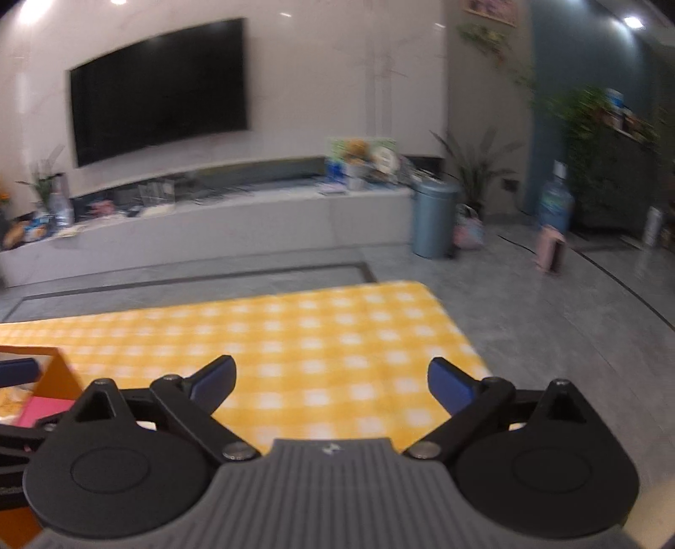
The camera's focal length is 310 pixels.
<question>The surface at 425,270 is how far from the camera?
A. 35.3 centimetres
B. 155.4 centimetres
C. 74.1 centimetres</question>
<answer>B.</answer>
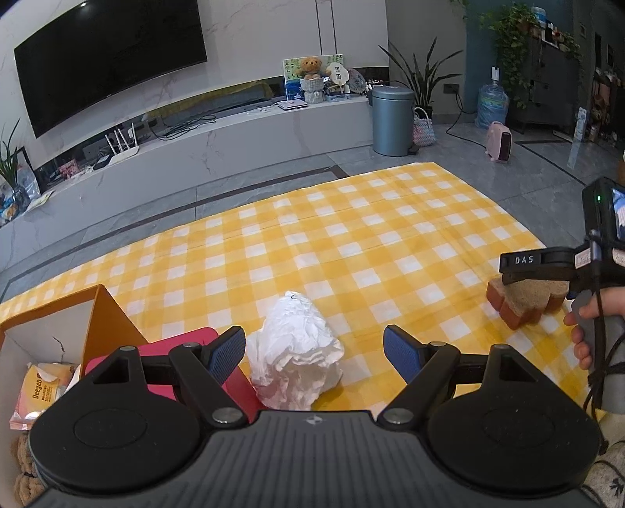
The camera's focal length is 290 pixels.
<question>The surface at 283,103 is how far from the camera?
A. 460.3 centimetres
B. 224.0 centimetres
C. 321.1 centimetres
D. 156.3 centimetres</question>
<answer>D.</answer>
